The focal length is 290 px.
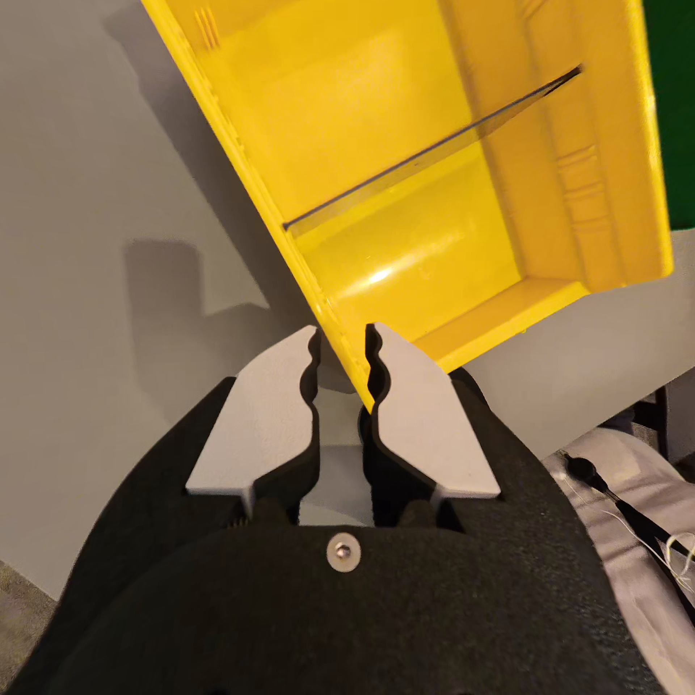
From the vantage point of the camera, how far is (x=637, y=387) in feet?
1.117

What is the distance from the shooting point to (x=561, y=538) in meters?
0.055

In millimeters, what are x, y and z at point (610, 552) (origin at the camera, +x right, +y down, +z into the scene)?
(302, 235, 334)

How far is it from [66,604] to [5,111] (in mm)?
296

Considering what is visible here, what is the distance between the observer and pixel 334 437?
28.7 centimetres

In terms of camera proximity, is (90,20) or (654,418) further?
(654,418)

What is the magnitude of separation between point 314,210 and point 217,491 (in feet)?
0.486

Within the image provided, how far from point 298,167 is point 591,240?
226 mm

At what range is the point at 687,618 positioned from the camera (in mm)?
275

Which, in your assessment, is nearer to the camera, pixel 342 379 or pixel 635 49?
pixel 635 49

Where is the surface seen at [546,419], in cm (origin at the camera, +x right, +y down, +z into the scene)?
(22.4, 8.1, 32.8)

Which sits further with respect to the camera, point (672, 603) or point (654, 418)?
point (654, 418)

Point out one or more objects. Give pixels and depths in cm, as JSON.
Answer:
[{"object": "grey table", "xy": [94, 188], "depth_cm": 20.5}, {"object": "empty yellow bin", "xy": [376, 150], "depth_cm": 23.1}, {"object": "black strap", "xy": [641, 524], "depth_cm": 33.5}]

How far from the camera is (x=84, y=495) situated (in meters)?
0.256

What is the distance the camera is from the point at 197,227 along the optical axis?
8.77 inches

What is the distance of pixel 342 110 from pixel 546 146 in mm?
152

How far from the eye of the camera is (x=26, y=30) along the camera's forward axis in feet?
0.591

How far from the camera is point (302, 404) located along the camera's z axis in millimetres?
84
